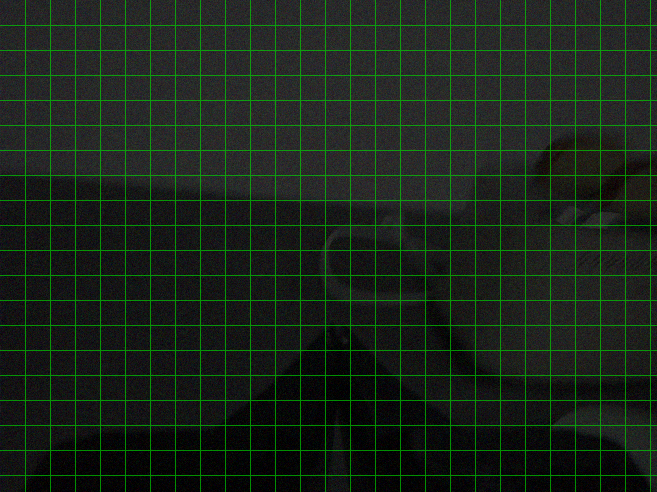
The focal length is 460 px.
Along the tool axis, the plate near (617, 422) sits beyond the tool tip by 20.9 cm.
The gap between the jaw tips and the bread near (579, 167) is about 42.3 cm.
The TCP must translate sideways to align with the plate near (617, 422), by 24.3 cm right.
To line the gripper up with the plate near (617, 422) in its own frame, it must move 21.2 cm down.
